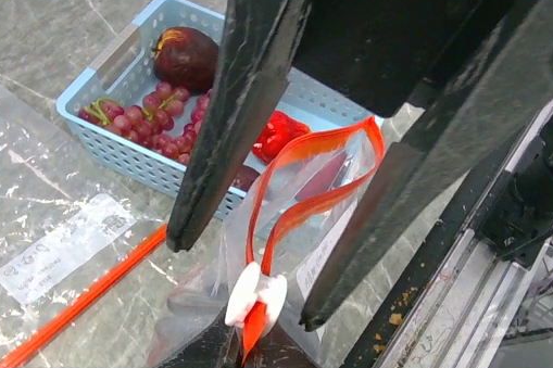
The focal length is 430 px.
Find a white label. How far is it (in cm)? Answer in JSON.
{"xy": [65, 246], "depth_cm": 43.4}
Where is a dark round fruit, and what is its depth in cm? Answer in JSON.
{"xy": [186, 55], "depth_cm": 47.4}
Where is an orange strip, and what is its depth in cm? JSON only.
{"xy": [77, 304], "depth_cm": 40.4}
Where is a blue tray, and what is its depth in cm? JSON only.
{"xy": [120, 76], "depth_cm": 46.9}
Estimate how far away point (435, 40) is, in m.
0.12
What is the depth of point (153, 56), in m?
0.50
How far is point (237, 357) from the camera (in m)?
0.09
